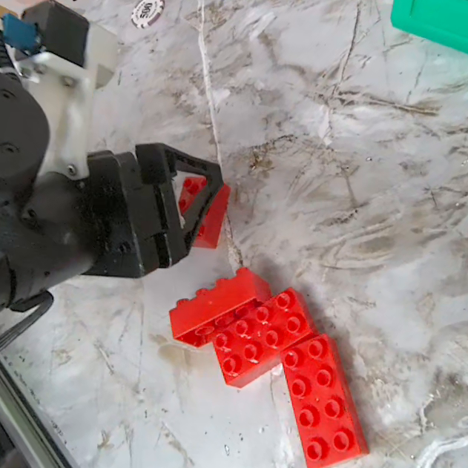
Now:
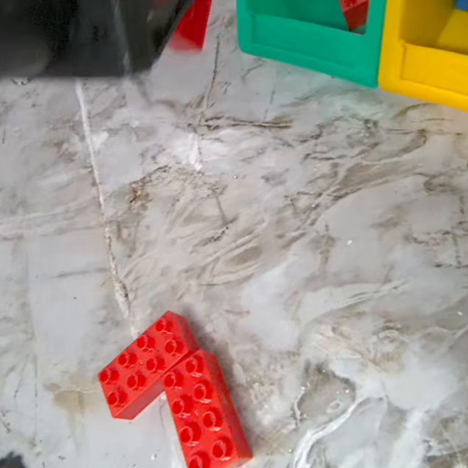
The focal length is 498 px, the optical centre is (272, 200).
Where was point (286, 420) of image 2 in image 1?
[410, 425]
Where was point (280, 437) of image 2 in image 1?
[402, 441]
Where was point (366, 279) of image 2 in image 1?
out of view
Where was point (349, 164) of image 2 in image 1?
out of view
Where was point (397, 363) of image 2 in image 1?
out of view
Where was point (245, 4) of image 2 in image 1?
out of view
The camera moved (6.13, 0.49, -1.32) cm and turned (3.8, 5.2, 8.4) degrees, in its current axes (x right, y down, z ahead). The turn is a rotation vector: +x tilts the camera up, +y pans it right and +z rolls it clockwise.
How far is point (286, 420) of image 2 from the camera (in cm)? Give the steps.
Match in image 1: (410, 425)
Lens distortion: small, but non-square pixels can throw off triangulation
Depth ≈ 28.9 cm
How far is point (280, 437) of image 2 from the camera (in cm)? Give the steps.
Match in image 1: (402, 441)
Lens distortion: small, but non-square pixels can throw off triangulation
Depth ≈ 28.7 cm
